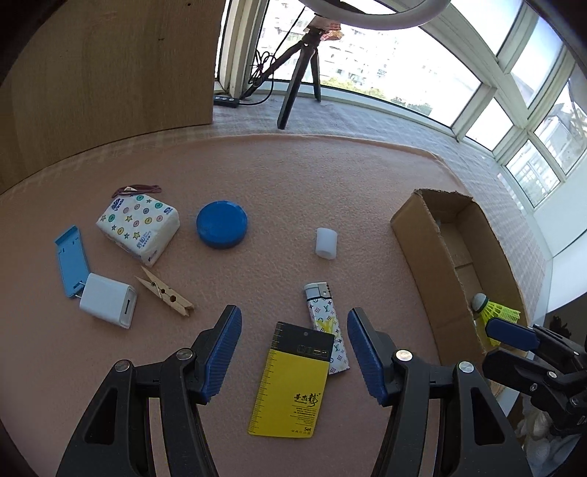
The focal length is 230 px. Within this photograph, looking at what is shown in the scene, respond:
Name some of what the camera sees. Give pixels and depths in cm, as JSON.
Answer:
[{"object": "yellow card", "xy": [289, 382], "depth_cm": 15.5}, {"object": "tissue pack", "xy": [138, 228], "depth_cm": 16.1}]

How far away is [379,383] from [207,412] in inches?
5.52

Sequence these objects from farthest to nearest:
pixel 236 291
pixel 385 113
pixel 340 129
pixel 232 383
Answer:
pixel 385 113 → pixel 340 129 → pixel 236 291 → pixel 232 383

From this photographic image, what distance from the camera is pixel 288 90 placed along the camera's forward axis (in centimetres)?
30.2

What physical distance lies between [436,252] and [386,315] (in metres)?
0.085

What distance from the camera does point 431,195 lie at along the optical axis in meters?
0.247

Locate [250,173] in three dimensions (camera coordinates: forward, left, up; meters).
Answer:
(0.261, 0.055, 0.095)

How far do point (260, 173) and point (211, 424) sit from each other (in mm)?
268

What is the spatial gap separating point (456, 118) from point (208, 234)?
104.5 centimetres

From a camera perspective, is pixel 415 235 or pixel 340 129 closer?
pixel 415 235

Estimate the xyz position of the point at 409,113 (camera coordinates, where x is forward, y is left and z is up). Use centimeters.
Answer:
(57.5, -37.7, 45.0)

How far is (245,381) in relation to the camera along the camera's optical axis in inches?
6.01

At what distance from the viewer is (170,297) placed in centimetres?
15.8

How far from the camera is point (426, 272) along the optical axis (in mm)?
220

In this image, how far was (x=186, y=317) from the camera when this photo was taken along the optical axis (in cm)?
16.5

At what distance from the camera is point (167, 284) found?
0.568 ft

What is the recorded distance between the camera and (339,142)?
0.352 m

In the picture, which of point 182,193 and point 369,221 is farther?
point 369,221
